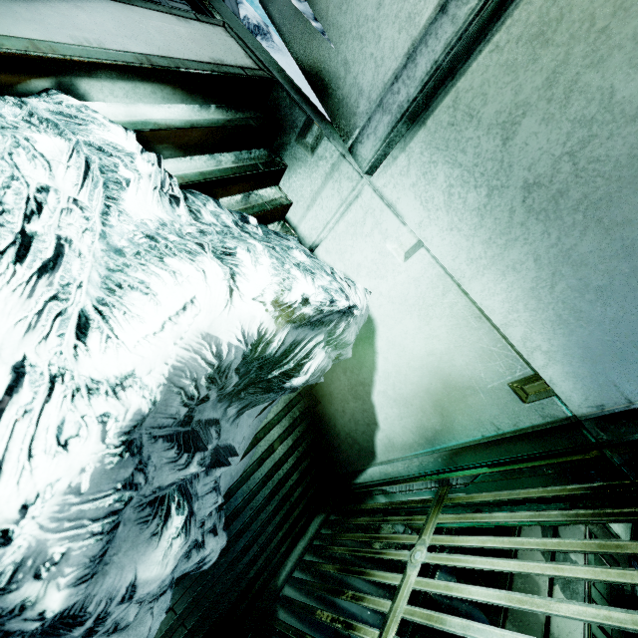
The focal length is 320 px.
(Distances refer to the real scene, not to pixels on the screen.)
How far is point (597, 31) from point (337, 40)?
3.86 ft

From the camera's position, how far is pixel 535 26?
1098 mm

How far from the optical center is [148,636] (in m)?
1.01

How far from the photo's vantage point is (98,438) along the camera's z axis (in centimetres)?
53

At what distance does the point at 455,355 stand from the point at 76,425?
5.83 feet

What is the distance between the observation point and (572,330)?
4.72 feet

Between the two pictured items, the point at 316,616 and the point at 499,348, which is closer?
the point at 499,348

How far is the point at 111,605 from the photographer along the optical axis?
0.70 meters

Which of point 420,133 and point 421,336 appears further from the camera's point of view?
point 421,336

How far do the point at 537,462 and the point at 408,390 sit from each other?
808 mm

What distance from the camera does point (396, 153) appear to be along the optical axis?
154cm

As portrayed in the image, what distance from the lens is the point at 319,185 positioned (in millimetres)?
1874

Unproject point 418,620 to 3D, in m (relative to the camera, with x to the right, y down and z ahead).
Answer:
(0.51, 1.54, 1.63)

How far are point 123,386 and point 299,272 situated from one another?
594 mm

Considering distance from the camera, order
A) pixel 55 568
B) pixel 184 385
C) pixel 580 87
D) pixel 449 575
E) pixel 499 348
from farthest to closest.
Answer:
1. pixel 449 575
2. pixel 499 348
3. pixel 580 87
4. pixel 184 385
5. pixel 55 568

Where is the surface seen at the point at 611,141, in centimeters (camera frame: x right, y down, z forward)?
(102, -62, 111)

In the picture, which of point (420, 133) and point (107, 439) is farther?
point (420, 133)

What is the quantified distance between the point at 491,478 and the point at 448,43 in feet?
7.79

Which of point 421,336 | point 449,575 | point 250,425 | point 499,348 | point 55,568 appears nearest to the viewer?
point 55,568

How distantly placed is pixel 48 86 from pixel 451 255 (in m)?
1.72

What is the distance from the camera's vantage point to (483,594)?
4.95ft

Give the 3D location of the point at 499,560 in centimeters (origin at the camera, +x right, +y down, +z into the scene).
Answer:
(90, 121, 159)

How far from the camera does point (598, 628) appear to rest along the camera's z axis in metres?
4.46
